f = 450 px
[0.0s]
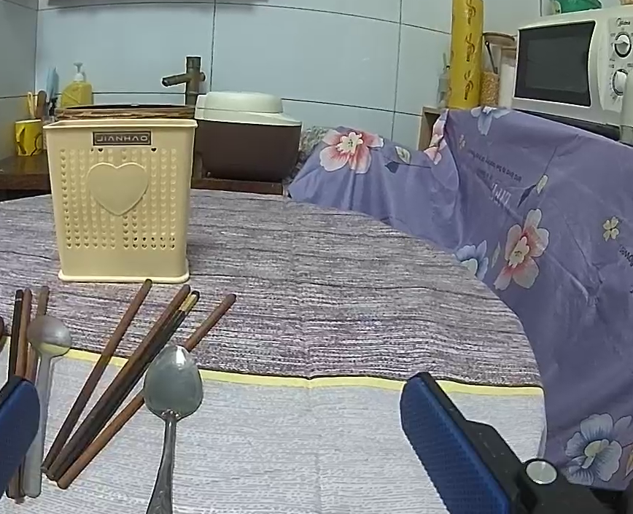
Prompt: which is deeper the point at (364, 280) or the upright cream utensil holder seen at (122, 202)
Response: The point at (364, 280).

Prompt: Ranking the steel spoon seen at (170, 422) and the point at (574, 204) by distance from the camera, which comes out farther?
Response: The point at (574, 204).

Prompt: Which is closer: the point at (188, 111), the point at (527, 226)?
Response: The point at (527, 226).

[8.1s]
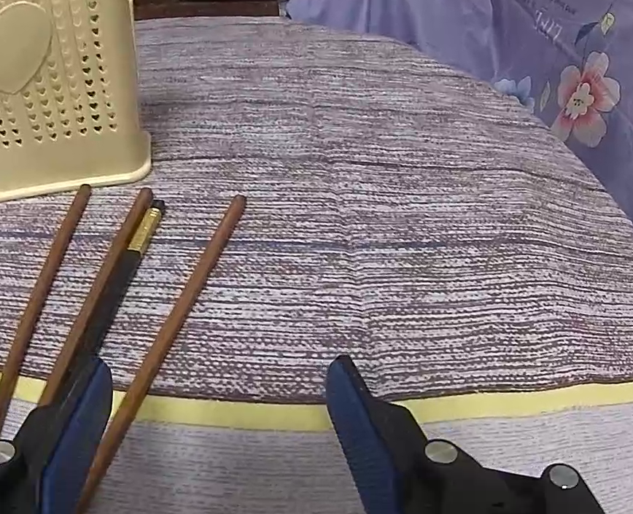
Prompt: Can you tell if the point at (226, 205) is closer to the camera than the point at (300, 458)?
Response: No.

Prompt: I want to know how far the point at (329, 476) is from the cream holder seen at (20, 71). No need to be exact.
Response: 235 millimetres.

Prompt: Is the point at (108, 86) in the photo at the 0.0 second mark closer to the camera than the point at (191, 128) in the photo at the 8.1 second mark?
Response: No.

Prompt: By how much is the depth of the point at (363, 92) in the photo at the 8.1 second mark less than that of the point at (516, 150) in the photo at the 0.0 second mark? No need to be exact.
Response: 546 millimetres.

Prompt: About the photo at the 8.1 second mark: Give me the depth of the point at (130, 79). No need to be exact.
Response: 213 millimetres.

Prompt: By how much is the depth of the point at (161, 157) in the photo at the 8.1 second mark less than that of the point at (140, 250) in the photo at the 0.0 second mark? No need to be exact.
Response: 137 millimetres.

